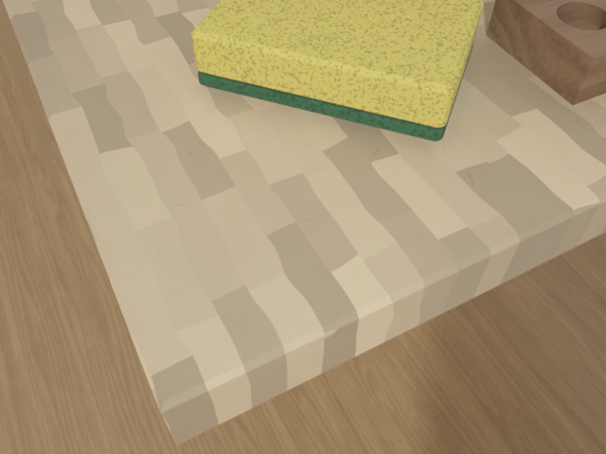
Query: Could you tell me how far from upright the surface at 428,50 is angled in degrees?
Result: 90
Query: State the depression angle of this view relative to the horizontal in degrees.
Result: 51
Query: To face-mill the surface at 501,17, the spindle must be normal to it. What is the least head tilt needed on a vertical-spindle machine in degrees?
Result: 90
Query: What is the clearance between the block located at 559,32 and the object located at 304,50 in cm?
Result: 1.4
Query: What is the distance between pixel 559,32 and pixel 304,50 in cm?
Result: 10.4
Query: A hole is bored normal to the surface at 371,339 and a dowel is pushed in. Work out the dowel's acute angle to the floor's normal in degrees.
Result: 90
